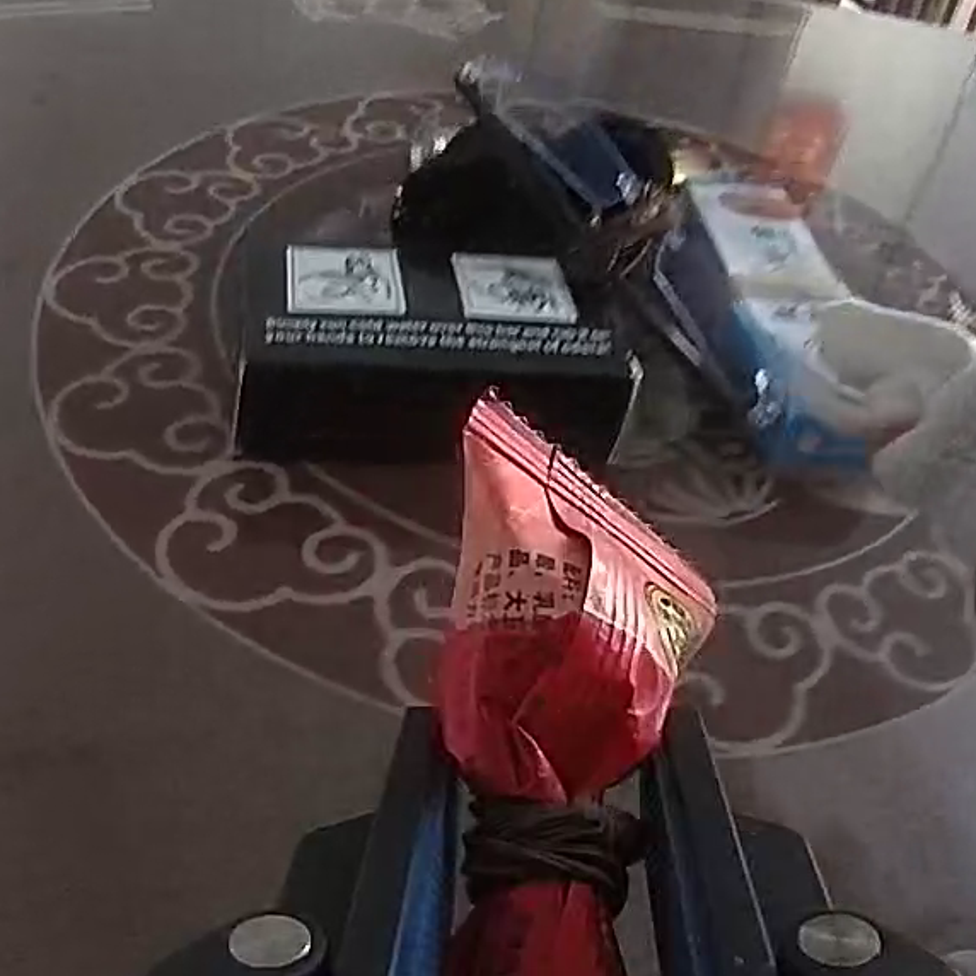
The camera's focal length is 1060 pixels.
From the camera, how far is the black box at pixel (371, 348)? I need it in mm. 269 millimetres
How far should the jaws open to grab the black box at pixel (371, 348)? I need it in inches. 2.2 inches
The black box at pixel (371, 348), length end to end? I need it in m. 0.105 metres
